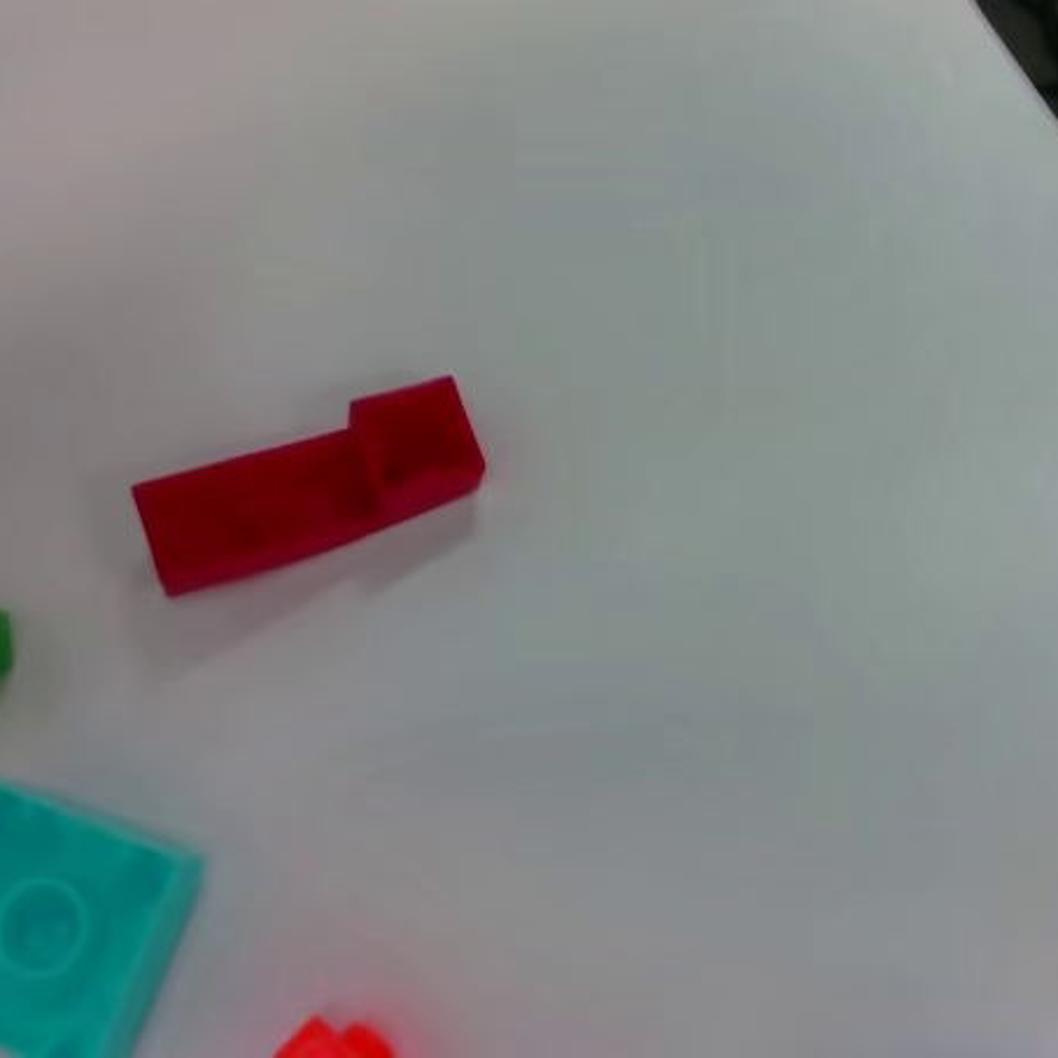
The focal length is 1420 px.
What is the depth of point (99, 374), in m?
0.225
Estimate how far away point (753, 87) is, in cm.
22.6
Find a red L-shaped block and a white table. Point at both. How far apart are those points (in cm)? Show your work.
Red L-shaped block: at (301, 488), depth: about 20.9 cm
White table: at (805, 406), depth: about 21.3 cm
Offset in the image plane: about 7.6 cm
Depth offset = 21.3 - 20.9 = 0.4 cm
Distance = sqrt(offset in the image plane^2 + depth offset^2) = sqrt(7.6^2 + 0.4^2) = 7.6 cm
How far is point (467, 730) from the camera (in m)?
0.206
